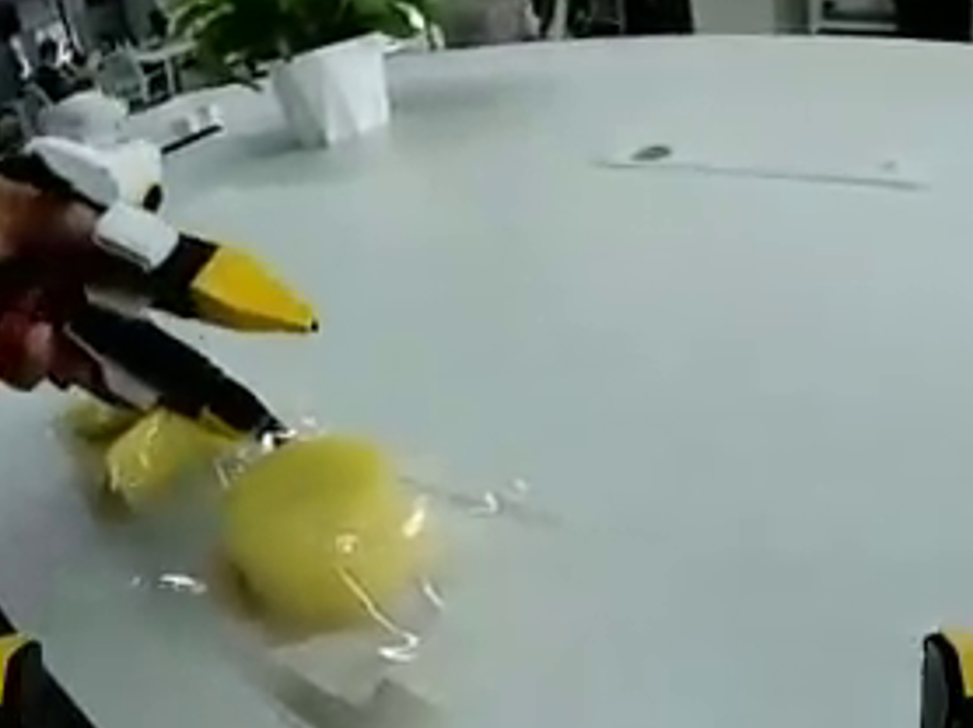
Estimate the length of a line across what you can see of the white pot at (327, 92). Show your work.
Physical size ≈ 12.8 cm
Edges: (286, 108), (384, 79)
Apparent size = √((384 - 286)² + (108 - 79)²) = 102 px
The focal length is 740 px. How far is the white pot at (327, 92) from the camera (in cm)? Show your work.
Distance = focal length × physical size / apparent size = 740 × 12.8 / 102 = 92.9 cm
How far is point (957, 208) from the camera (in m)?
0.442
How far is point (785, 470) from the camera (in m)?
0.285
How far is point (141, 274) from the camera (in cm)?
26.8
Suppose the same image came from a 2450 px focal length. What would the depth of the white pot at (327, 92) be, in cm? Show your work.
Distance = focal length × physical size / apparent size = 2450 × 12.8 / 102 = 307.5 cm
